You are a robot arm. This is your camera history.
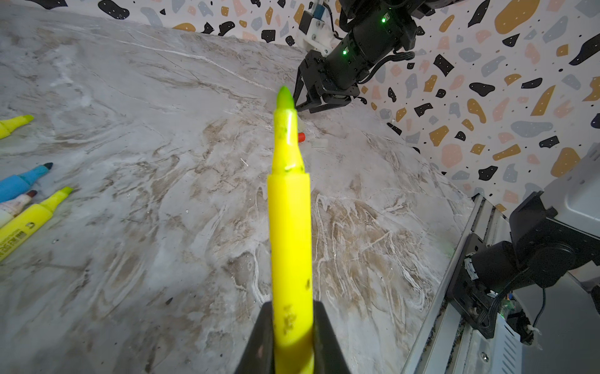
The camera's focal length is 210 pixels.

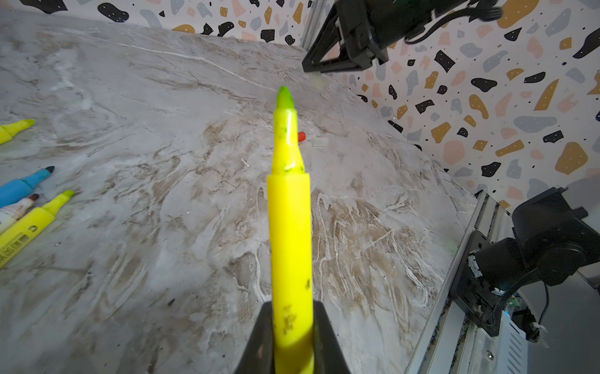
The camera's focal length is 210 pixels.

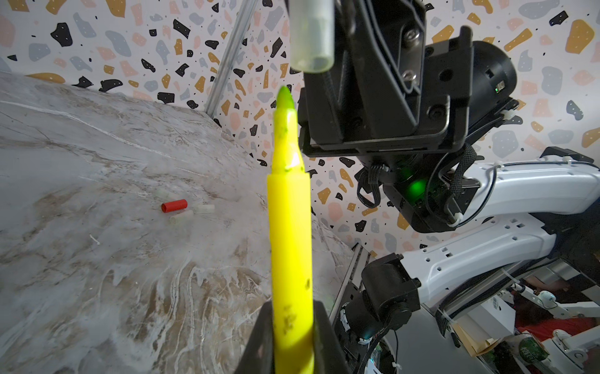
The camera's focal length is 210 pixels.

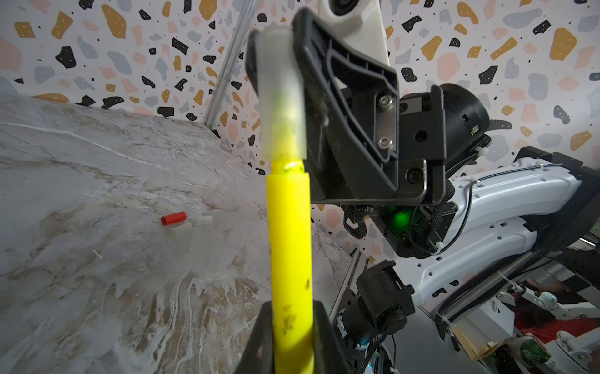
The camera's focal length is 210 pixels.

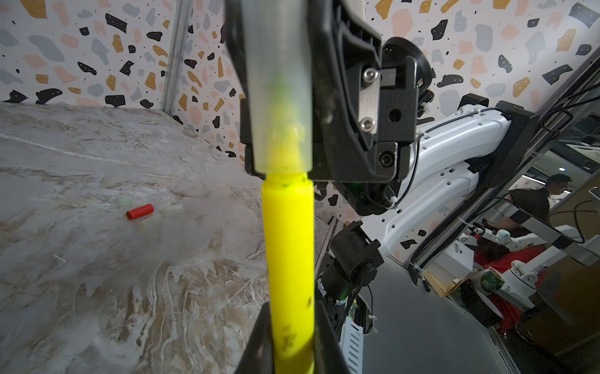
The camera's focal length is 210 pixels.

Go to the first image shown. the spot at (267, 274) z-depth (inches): 9.1
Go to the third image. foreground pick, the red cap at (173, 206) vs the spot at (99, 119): red cap at (173, 206)
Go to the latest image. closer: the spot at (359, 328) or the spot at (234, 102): spot at (359, 328)
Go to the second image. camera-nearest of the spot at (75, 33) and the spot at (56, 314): spot at (56, 314)
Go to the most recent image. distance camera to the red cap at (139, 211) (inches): 14.3
